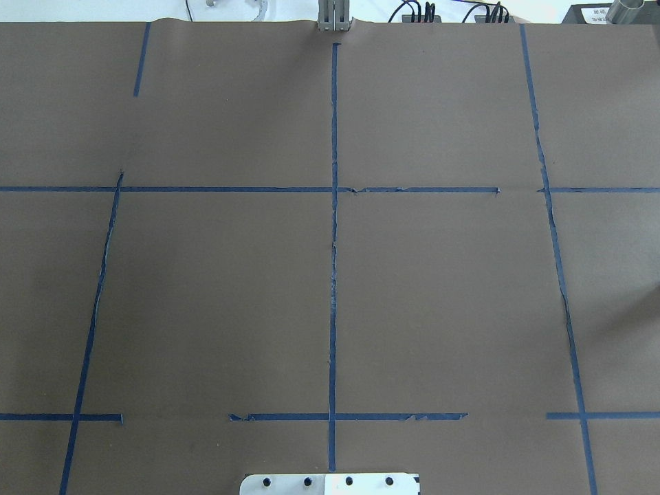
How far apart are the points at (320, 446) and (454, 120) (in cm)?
64.9
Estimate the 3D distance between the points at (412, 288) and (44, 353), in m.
0.62
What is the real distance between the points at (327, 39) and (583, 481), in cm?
93.5
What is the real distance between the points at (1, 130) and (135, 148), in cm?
26.8
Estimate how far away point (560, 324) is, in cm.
81.2
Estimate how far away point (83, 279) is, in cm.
82.8
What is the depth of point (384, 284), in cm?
83.2
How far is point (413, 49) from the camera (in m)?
1.02
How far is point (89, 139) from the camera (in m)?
0.93
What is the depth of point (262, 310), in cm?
81.7
